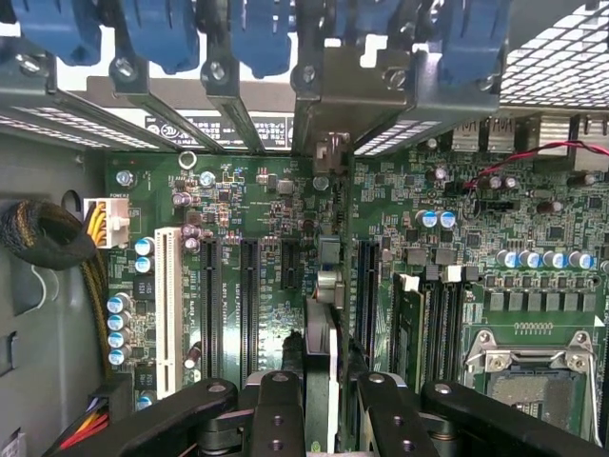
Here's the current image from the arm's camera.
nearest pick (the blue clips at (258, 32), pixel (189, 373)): The blue clips at (258, 32).
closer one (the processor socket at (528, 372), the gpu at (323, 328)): The gpu.
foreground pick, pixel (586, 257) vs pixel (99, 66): Pixel (99, 66).
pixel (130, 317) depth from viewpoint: 7.6 in.
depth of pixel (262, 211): 7.7 in.
